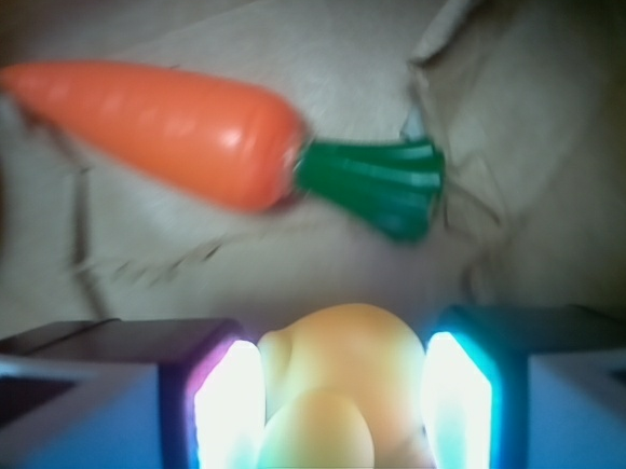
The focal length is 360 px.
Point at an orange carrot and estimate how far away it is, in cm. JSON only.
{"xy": [222, 139], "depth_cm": 7.7}
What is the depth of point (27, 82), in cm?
8.8
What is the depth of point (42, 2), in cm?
9.5
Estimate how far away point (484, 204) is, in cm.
8.9
